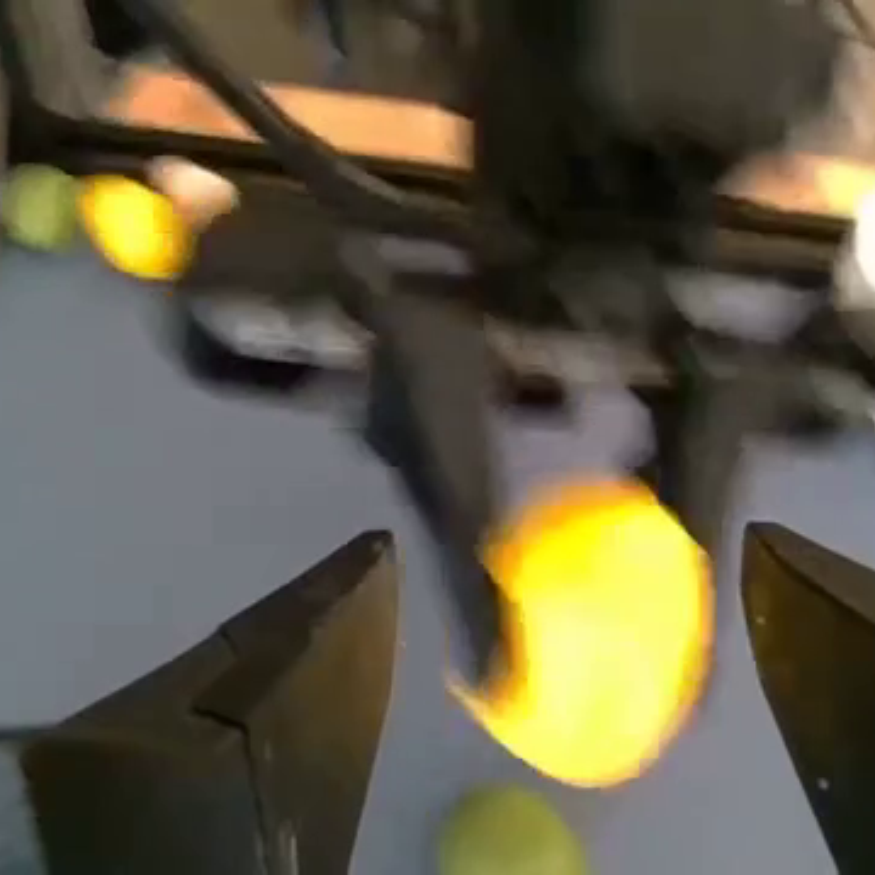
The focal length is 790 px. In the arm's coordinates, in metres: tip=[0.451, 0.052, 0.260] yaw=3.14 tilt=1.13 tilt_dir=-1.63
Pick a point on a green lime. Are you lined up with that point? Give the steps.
Green lime: pixel (509, 837)
Where the gripper would land, going straight down: (519, 696)
Gap right in the image ≈ 0.023 m
Gap up in the image ≈ 0.030 m (measured in the arm's xy plane; from this camera angle, the point appears below the landing spot)
Image right, in the arm's axes = (cos(yaw), sin(yaw)) = (cos(3.14), sin(3.14)) = (-1.000, 0.002)
Image up, in the arm's axes = (-sin(yaw), cos(yaw)) = (-0.002, -1.000)
Move = gap right * image right + gap up * image up = 0.023 * (-1.000, 0.002) + 0.030 * (-0.002, -1.000) = (-0.023, -0.030) m
Goal = tip + move = (0.451, 0.052) + (-0.023, -0.030) = (0.428, 0.022) m
Length of the move = sqrt((-0.023)^2 + (-0.030)^2) = 0.038 m
Lined up (within 0.02 m)? 0.038 >= 0.02, so no
